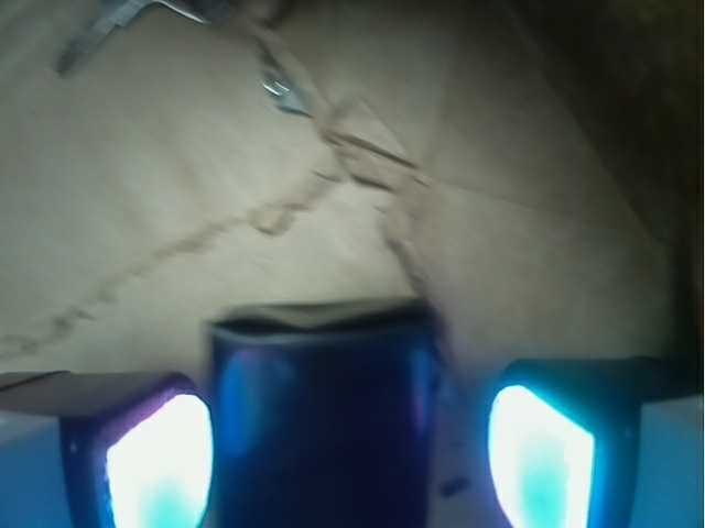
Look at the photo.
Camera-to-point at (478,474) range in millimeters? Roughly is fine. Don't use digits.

Eighty millimetres

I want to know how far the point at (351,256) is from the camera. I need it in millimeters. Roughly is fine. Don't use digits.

Eighty-three millimetres

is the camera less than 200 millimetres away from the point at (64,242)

Yes

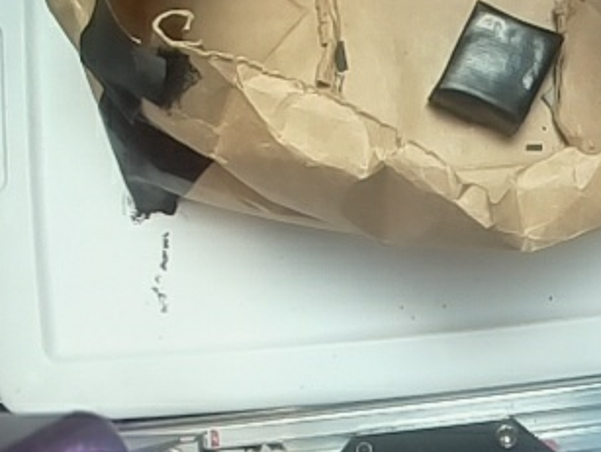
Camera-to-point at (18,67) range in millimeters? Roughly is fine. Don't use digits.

Three hundred twenty millimetres

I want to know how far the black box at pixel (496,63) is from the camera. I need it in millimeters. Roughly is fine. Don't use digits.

Two hundred seventy-one millimetres

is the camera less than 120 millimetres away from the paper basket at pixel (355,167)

No

